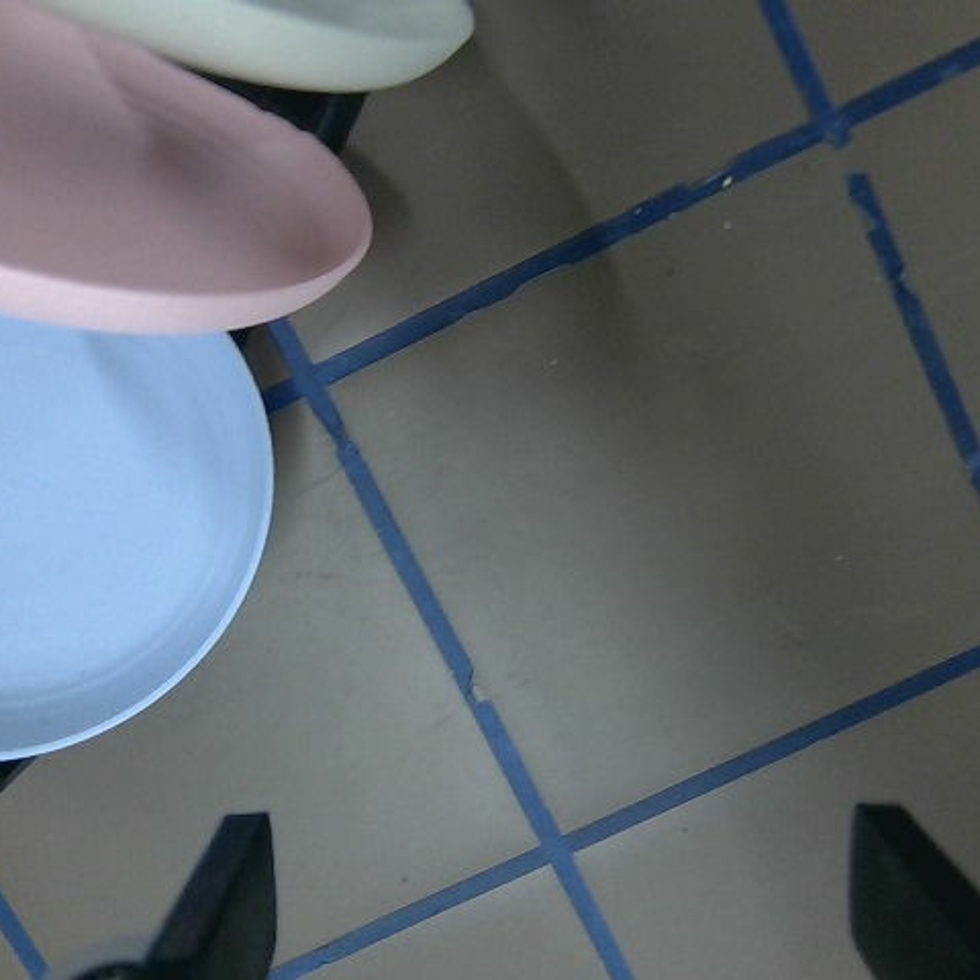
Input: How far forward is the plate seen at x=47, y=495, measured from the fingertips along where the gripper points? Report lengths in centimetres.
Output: It's 22.8 cm.
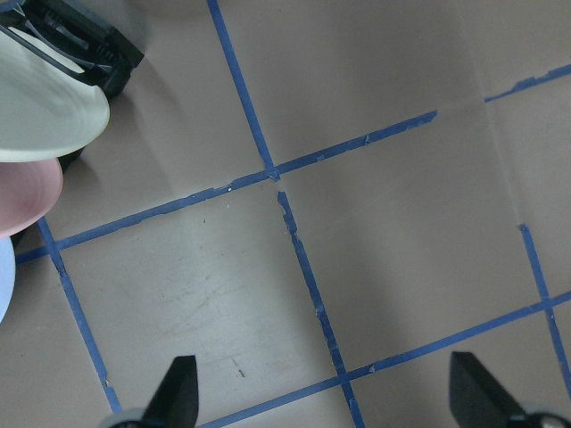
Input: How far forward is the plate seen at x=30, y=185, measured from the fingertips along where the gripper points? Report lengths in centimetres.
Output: It's 19.9 cm.
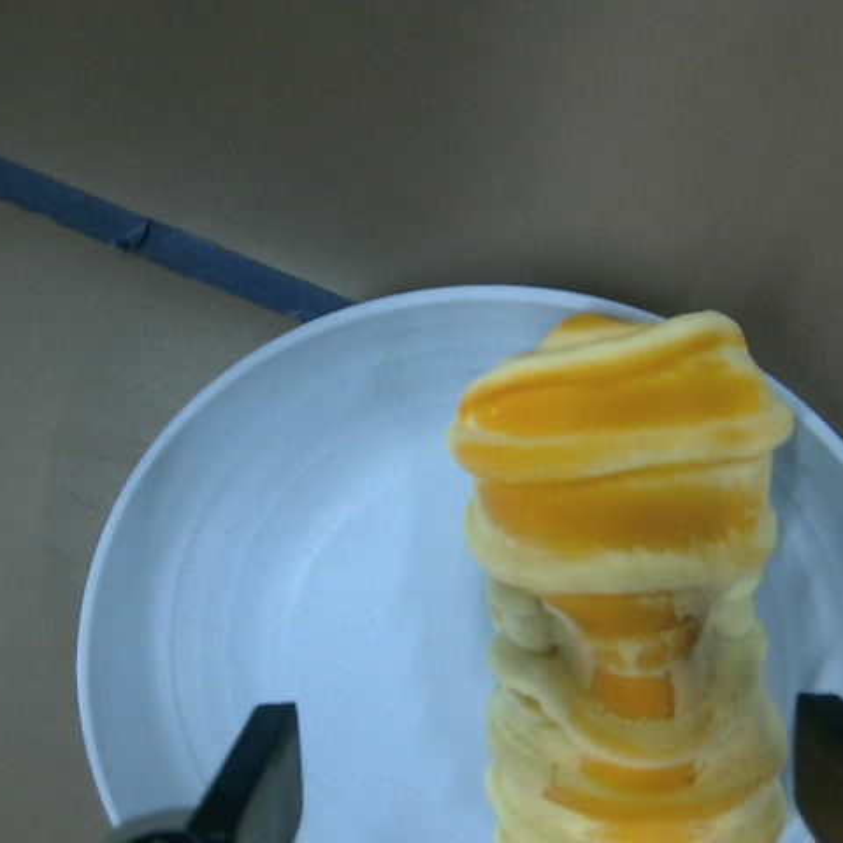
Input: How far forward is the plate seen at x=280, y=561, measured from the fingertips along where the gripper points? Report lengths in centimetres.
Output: It's 5.0 cm.
